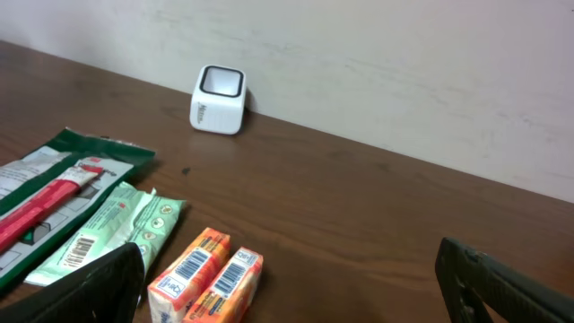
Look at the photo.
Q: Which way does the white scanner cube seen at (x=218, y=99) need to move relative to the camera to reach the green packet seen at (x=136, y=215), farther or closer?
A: closer
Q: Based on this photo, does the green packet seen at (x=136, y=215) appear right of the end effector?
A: No
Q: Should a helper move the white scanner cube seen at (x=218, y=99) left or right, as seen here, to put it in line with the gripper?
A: right
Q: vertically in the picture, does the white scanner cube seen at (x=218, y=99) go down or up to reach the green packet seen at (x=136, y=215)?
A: down
